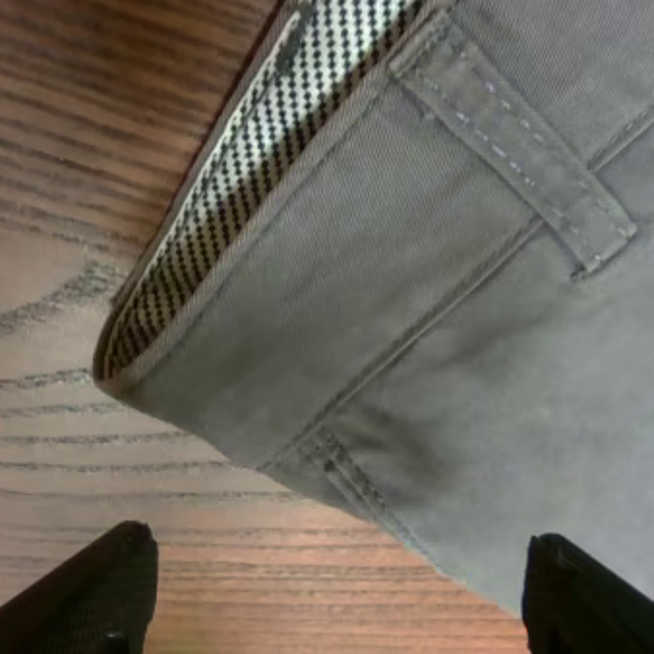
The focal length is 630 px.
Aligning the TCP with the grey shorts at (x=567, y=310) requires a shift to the right.
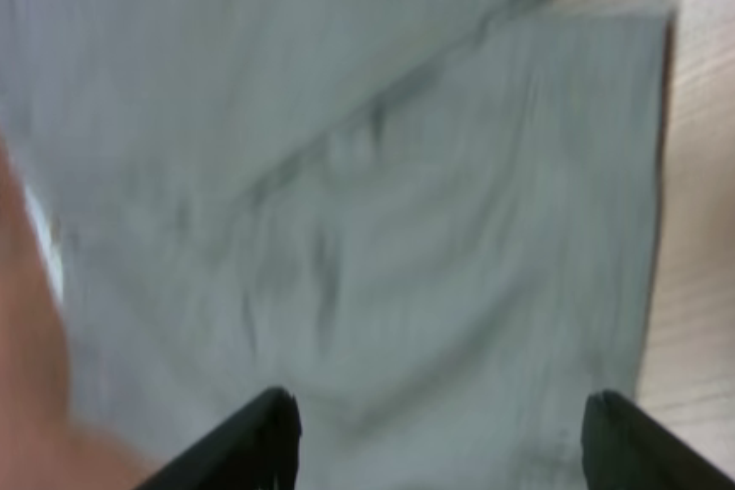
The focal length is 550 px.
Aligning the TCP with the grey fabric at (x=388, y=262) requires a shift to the left.
